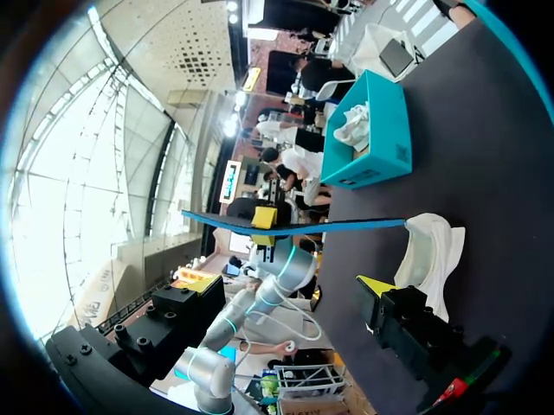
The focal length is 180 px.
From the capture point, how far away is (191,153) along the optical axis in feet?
18.754

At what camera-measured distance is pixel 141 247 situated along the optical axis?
408.8 cm

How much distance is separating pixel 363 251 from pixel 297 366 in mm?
2023

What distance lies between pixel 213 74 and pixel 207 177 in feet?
13.447

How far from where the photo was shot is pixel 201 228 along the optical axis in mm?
7171

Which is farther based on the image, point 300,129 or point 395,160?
point 300,129

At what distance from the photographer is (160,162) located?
188.67 inches

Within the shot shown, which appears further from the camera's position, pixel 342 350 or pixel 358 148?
pixel 358 148

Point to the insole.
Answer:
(294, 226)

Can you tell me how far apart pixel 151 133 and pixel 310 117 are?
16.206 feet

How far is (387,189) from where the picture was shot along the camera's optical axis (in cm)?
48.6

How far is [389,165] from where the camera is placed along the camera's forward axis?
38.2cm

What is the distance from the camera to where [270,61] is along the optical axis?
4.494 m

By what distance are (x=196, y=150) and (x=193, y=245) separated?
383.7 cm

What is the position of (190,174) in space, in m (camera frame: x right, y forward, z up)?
(-3.686, 5.989, 1.442)

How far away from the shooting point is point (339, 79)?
1534 mm

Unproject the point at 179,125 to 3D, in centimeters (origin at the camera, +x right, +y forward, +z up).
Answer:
(-391.5, 508.3, 309.9)

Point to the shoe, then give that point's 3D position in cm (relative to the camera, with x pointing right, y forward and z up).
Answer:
[429, 252], at (23.5, 23.5, -6.6)

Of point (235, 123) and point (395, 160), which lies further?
point (235, 123)
